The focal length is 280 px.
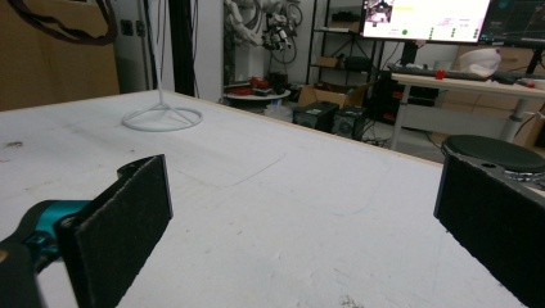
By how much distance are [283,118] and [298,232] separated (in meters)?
2.476

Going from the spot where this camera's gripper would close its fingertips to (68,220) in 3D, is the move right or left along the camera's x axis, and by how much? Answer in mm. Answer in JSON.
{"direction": "left", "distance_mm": 49}

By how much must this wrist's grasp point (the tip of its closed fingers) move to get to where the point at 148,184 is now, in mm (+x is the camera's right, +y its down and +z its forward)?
(-44, 0, -33)

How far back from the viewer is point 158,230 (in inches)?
3.35

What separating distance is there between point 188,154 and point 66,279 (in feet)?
0.685

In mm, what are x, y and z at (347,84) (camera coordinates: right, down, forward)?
(845, -786, 3100)

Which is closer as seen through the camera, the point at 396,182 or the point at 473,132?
the point at 396,182

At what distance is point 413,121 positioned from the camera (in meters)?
1.728

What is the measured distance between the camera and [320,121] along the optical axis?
1.696m

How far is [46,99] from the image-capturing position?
1.368 meters

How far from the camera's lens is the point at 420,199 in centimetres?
30.1

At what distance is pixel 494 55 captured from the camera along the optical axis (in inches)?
55.65

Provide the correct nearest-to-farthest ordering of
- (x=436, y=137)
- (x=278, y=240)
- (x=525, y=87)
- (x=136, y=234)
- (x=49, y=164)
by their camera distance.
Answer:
(x=136, y=234) < (x=278, y=240) < (x=49, y=164) < (x=525, y=87) < (x=436, y=137)

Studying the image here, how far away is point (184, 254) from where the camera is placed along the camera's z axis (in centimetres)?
21.3

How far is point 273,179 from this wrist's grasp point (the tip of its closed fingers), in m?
0.217

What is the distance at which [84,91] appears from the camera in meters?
1.486

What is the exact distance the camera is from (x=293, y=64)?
132.37 inches

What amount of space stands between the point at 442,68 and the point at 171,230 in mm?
1695

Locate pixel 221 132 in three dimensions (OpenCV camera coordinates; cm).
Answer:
(-8.3, -3.6, 46.3)

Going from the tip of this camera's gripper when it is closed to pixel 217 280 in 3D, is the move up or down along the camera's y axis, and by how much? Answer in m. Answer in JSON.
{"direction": "down", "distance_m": 0.079}

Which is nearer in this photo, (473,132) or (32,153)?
(32,153)

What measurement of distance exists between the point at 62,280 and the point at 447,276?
27.2cm

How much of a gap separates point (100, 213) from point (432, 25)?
5.920ft

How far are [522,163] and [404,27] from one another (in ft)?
3.179

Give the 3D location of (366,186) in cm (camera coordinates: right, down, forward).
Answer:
(11.0, 3.7, 32.3)

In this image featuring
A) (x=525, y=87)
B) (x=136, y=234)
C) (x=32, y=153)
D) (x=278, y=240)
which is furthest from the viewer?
(x=525, y=87)

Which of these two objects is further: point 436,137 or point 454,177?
point 436,137
